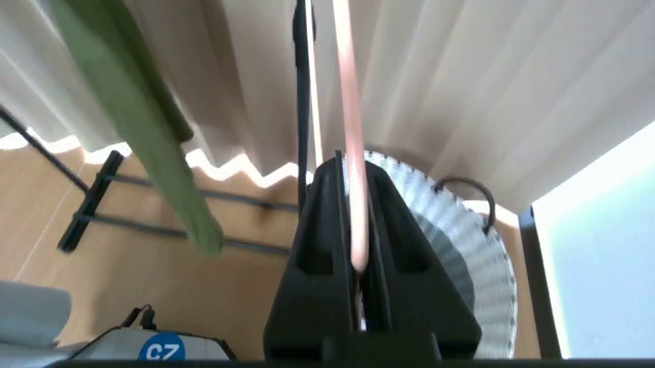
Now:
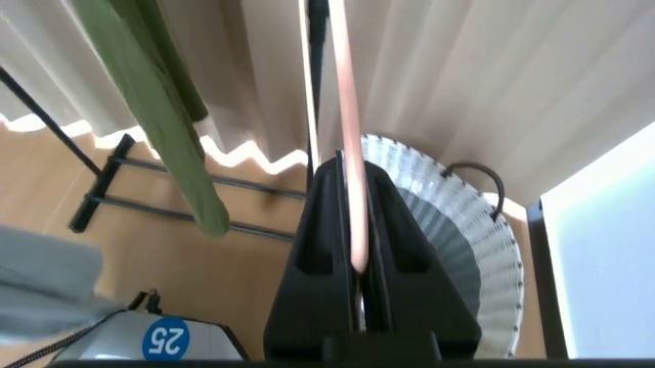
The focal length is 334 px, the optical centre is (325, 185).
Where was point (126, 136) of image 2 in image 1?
[114, 152]
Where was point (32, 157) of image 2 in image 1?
[19, 176]
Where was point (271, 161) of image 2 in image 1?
[263, 174]
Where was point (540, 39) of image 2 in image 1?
[527, 51]
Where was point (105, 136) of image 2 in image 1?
[94, 151]
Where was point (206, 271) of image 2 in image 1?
[199, 288]
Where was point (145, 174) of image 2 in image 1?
[136, 190]
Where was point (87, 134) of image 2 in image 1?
[76, 149]
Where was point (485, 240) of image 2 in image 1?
[478, 254]
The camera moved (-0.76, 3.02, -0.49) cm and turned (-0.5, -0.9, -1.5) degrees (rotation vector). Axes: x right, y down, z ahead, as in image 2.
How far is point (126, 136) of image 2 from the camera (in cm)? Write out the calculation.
In image 1: (114, 152)
Lens distortion: small
With the camera's turn undone = (114, 152) rotated by (0.5, 0.9, 1.5) degrees = (122, 144)
Shift in y = 144 − 136 = 8 px, too small to triangulate
Depth ≈ 118.9 cm
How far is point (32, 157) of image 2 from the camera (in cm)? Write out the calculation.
In image 1: (19, 176)
Lens distortion: small
With the camera's turn undone = (19, 176) rotated by (0.5, 0.9, 1.5) degrees = (29, 165)
Shift in y = 165 − 157 = 8 px, too small to triangulate
Depth ≈ 113.9 cm
